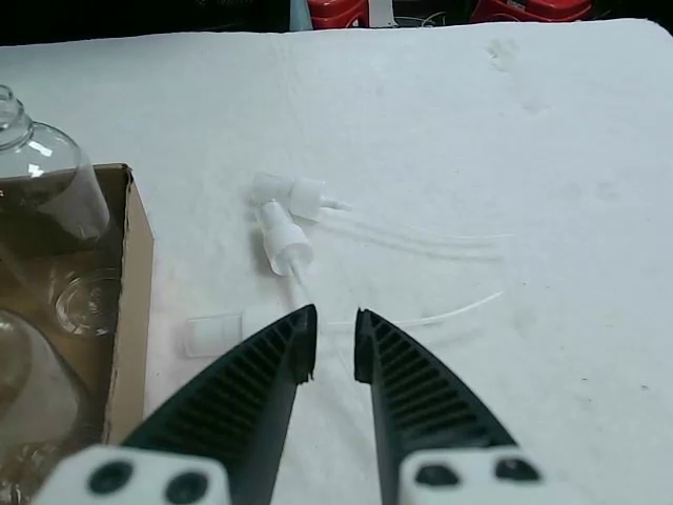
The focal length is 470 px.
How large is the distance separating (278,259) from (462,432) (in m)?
0.164

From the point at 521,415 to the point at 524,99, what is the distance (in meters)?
0.256

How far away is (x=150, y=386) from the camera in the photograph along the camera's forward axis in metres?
0.205

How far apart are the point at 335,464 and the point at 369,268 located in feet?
0.330

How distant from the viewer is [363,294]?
243mm

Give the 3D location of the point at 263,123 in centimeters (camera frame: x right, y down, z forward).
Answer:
(-5.7, -8.9, 32.7)

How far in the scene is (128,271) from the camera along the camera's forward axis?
0.188 metres

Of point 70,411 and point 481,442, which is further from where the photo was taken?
point 70,411

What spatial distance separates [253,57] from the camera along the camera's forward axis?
38.0 centimetres

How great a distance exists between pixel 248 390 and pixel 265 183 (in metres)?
0.191

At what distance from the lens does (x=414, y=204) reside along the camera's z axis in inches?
11.33

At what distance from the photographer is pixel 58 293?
227 mm

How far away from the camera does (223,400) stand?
96 millimetres

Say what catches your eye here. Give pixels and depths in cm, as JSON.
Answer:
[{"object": "box wall", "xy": [131, 305], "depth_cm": 19.0}]

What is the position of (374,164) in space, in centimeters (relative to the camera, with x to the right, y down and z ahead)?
(1.9, -5.8, 30.8)

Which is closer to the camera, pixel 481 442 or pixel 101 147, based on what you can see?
pixel 481 442

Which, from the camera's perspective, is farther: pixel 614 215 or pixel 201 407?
pixel 614 215

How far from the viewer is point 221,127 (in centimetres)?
32.1
